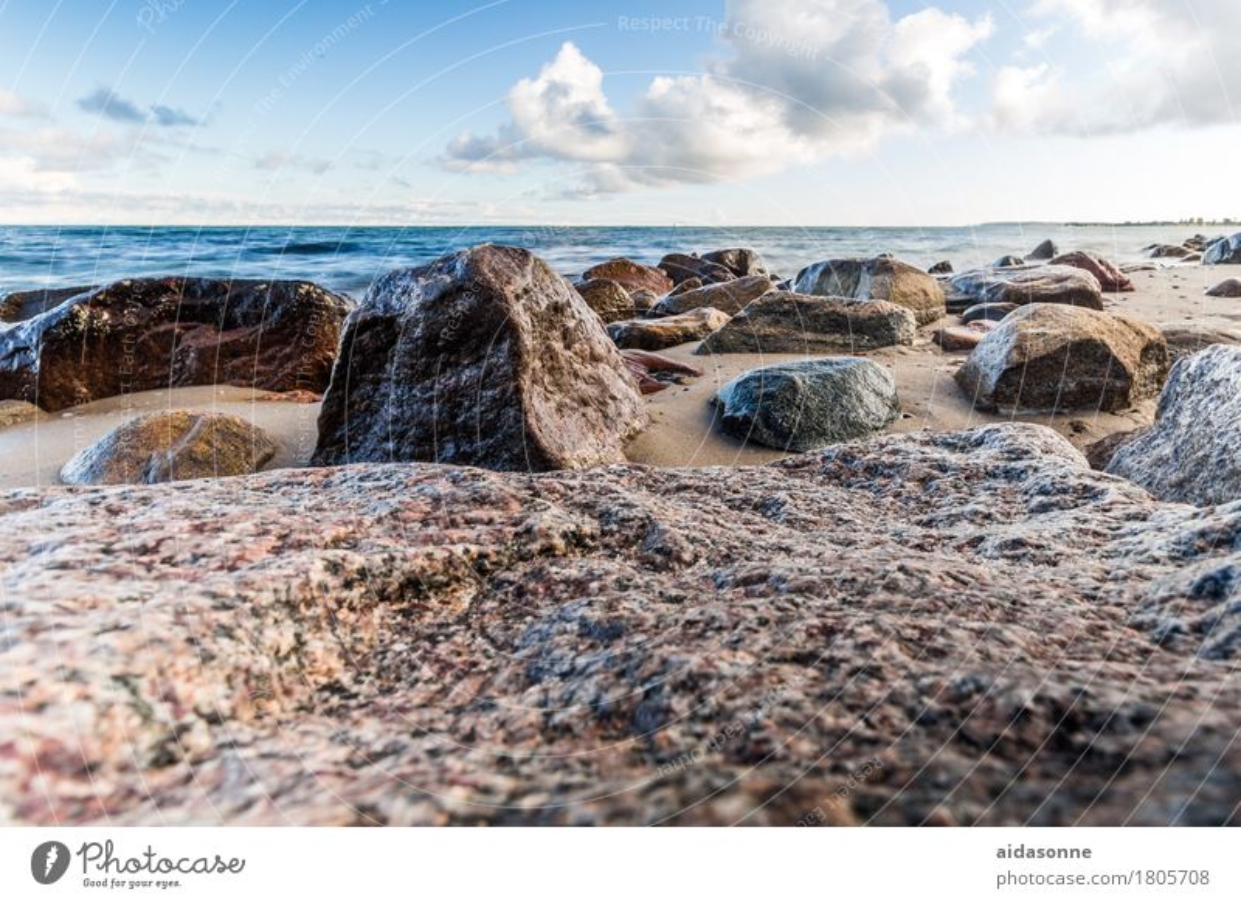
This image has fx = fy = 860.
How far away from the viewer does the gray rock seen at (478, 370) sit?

~204 centimeters

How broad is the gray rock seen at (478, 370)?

~72 centimeters

